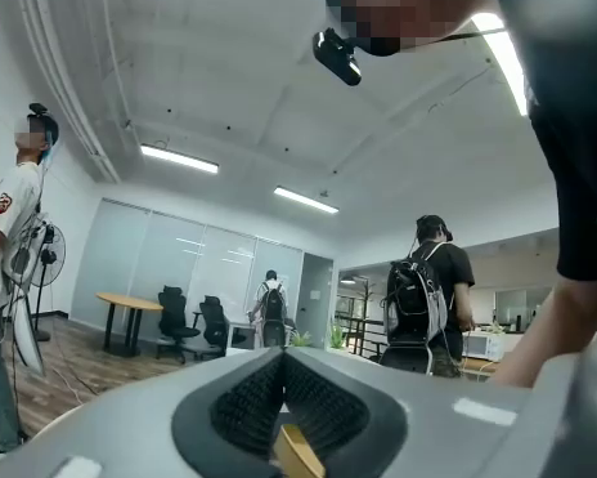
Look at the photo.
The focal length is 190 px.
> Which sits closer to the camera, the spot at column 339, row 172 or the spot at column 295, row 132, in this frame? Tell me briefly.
The spot at column 295, row 132.
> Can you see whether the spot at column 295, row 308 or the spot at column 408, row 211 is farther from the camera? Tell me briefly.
The spot at column 295, row 308 is deeper.
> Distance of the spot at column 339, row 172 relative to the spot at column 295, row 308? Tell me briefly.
Approximately 3.13 m.
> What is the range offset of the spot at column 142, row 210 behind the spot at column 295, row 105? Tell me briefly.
Around 0.53 m, I think.
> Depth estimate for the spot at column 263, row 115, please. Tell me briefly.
The camera is 2.77 m from the spot at column 263, row 115.
